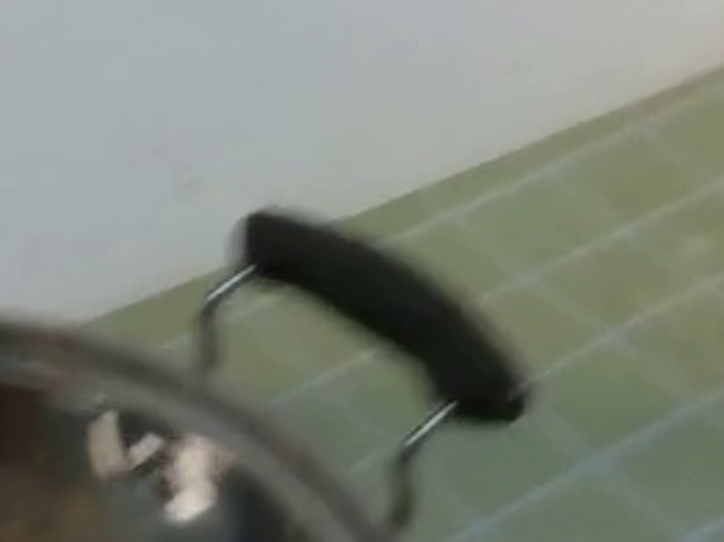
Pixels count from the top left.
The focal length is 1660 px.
Query: From the camera, how far is pixel [266, 338]?
A: 22.8 inches B: 92.0 inches C: 184.9 inches D: 45.7 inches
Result: A: 22.8 inches
Query: Give the depth of pixel [4, 300] relative to the camera.
A: 21.8 inches B: 11.5 inches C: 77.5 inches D: 41.1 inches
Result: A: 21.8 inches
Query: For this image, determine the depth of pixel [6, 42].
A: 36.9 inches B: 70.3 inches C: 19.4 inches D: 10.2 inches
Result: C: 19.4 inches
Query: Measure pixel [120, 42] to pixel [4, 300], straight line.
A: 1.7 inches B: 3.9 inches C: 2.6 inches
Result: B: 3.9 inches
Query: Which of pixel [194, 465] or pixel [1, 308] is the shorter distance from the camera?
A: pixel [1, 308] B: pixel [194, 465]
Result: B: pixel [194, 465]
